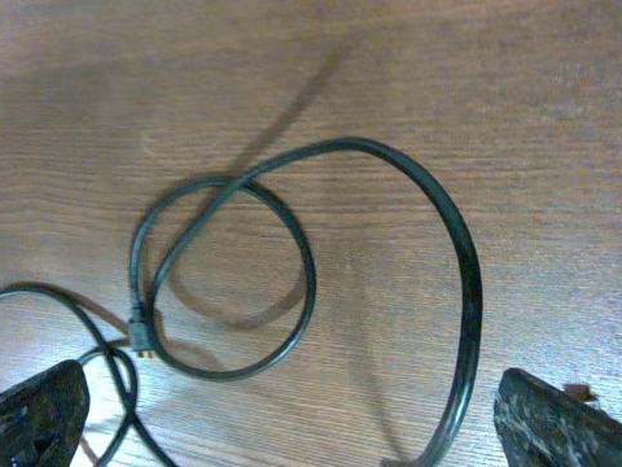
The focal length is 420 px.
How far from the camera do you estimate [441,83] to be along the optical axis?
208 millimetres

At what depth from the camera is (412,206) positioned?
0.220 meters

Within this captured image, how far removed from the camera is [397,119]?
0.216 metres

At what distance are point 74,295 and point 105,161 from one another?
0.323ft

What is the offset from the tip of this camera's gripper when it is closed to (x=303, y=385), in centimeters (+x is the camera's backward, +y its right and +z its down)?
(-15.5, -0.1, 5.6)

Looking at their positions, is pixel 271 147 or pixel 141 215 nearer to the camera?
pixel 271 147

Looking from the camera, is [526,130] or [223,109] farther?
[223,109]

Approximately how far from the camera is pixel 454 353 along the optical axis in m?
0.224

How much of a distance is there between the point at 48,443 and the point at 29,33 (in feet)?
0.957

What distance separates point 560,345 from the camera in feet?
0.687

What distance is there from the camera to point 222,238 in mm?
252

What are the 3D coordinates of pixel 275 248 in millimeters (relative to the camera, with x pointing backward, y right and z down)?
(-243, -21, 9)

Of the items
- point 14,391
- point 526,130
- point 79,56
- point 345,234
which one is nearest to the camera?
point 14,391

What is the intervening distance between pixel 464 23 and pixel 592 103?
6.8cm

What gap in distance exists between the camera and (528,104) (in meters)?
0.199

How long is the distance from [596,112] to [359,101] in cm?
10.8

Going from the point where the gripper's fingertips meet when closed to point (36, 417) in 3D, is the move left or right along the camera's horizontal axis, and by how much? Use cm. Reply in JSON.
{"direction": "left", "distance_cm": 4.6}

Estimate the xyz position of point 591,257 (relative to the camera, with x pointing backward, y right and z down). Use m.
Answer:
(-0.201, 0.132, 0.011)

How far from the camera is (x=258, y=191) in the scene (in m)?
0.238

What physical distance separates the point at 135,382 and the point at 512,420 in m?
0.261

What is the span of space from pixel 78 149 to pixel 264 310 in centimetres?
16.4

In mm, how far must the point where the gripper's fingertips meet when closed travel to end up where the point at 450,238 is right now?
146

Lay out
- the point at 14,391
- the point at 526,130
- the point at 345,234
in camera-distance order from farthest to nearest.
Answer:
the point at 345,234, the point at 526,130, the point at 14,391

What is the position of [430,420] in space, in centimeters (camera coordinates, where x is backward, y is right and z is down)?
(-23.2, 6.5, 10.3)

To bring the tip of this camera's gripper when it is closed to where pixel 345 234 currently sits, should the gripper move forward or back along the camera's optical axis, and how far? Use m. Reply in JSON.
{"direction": "forward", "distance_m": 0.136}

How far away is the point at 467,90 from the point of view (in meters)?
0.205

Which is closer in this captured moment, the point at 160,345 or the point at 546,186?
the point at 546,186
